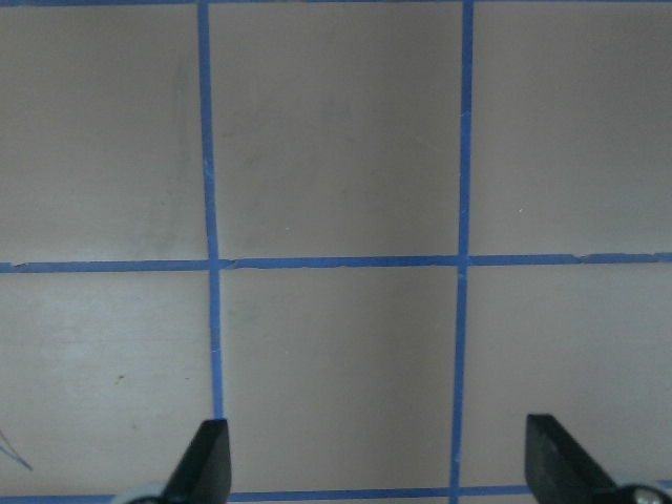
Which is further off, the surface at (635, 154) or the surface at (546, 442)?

The surface at (635, 154) lies farther out.

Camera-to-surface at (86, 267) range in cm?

About 46.3 centimeters from the camera.

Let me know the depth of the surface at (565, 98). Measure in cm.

Depth: 45.2 centimeters.

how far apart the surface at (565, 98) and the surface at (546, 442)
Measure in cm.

40.6 centimeters

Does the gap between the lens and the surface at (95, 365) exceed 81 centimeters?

nope

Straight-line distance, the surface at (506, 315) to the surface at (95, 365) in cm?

About 40.6 centimeters, straight-line.

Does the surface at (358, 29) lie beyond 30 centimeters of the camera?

yep

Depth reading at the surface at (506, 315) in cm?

About 47.9 centimeters from the camera.

